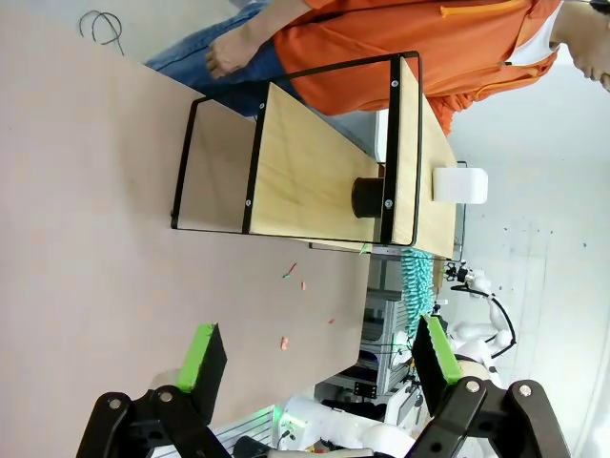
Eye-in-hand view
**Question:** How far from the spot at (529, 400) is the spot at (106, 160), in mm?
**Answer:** 482 mm

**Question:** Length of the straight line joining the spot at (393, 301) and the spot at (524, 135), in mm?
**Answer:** 2063 mm

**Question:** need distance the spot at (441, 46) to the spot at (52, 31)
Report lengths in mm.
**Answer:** 634 mm

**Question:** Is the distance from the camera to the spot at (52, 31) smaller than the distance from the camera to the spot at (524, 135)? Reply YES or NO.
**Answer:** YES

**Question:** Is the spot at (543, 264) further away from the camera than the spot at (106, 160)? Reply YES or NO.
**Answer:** YES

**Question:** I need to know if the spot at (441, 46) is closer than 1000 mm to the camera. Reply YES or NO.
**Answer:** YES

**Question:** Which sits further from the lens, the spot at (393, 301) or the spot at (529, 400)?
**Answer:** The spot at (393, 301)

